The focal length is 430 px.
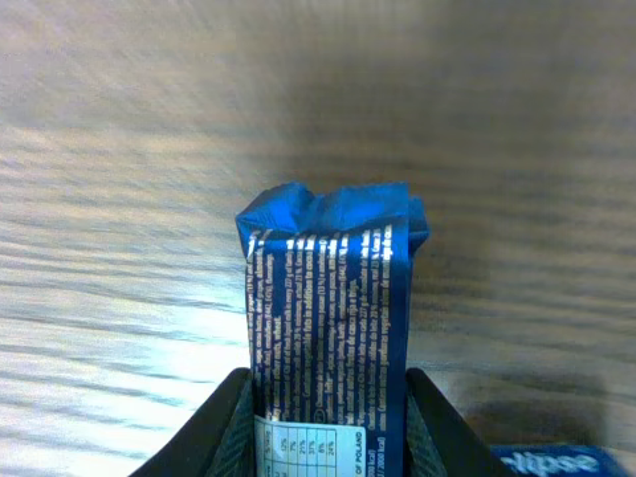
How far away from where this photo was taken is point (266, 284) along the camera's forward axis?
0.275ft

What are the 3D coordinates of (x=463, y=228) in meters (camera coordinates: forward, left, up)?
(0.109, -0.037, 0.003)

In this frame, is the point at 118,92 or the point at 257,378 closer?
the point at 257,378

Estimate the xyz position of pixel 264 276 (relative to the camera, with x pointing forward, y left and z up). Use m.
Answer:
(0.084, 0.010, -0.007)

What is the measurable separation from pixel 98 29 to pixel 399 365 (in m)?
0.112

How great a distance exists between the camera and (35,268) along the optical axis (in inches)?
4.90

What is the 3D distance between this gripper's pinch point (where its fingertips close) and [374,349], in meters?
0.023

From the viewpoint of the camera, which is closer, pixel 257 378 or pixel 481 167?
pixel 257 378

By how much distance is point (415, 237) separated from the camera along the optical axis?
0.278 feet

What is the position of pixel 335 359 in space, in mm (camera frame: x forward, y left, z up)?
(81, -3, -23)

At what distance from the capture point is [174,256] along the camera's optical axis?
119 mm

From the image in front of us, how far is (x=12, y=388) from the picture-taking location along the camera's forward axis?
13.1cm

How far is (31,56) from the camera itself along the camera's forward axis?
116 mm

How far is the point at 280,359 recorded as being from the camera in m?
0.083

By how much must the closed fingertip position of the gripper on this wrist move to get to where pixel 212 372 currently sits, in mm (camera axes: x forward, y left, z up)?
(27, 30, -4)

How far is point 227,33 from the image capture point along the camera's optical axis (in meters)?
0.110

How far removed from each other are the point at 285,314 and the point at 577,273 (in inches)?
3.00

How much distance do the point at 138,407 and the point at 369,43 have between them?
119 millimetres

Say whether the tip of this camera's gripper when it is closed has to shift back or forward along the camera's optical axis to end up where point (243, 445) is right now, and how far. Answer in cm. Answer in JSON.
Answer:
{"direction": "back", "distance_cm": 1.7}

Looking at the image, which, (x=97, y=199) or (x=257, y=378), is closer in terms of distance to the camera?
(x=257, y=378)

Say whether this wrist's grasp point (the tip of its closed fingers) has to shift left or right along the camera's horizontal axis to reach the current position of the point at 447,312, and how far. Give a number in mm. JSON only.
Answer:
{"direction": "right", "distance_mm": 33}

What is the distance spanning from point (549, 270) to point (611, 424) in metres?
0.045

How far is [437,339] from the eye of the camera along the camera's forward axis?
0.114 m

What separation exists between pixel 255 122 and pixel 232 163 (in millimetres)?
12

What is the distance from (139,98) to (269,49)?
37 mm
